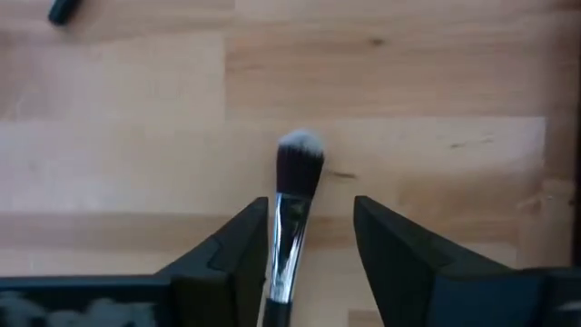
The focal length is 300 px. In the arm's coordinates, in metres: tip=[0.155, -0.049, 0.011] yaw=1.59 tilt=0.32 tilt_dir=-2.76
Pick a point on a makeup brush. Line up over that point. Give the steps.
Makeup brush: at (293, 218)
Going straight down, the gripper lands at: (318, 199)
Gap right in the image ≈ -0.010 m
Gap up in the image ≈ -0.007 m
Image right, in the arm's axes = (cos(yaw), sin(yaw)) = (cos(1.59), sin(1.59)) = (-0.019, 1.000)
Image up, in the arm's axes = (-sin(yaw), cos(yaw)) = (-1.000, -0.019)
Move = gap right × image right + gap up × image up = -0.010 × (-0.019, 1.000) + (-0.007) × (-1.000, -0.019) = (0.007, -0.010) m
Target = tip + move = (0.155, -0.049) + (0.007, -0.010) = (0.162, -0.059) m
Length of the move = √(0.007² + (-0.010)²) = 0.012 m
Lined up before moving (within 0.02 m)? 0.012 < 0.02, so yes
